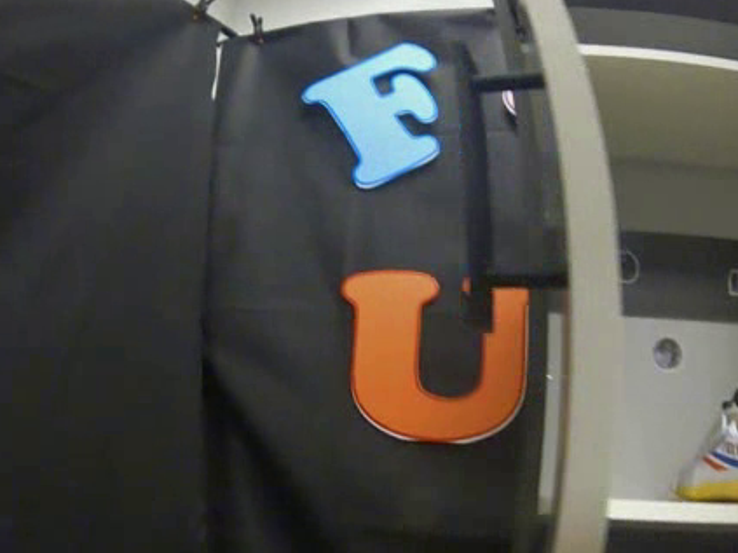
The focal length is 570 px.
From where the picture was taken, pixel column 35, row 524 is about fifty-two centimetres away.
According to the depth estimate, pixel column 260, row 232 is eighty-nine centimetres from the camera.
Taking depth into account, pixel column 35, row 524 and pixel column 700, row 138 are ninety-four centimetres apart.
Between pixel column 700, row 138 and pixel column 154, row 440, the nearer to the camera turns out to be pixel column 700, row 138.
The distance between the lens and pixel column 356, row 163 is eighty-six centimetres.
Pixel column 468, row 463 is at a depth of sixty-nine centimetres.
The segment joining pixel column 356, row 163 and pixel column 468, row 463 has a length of fifty-three centimetres.
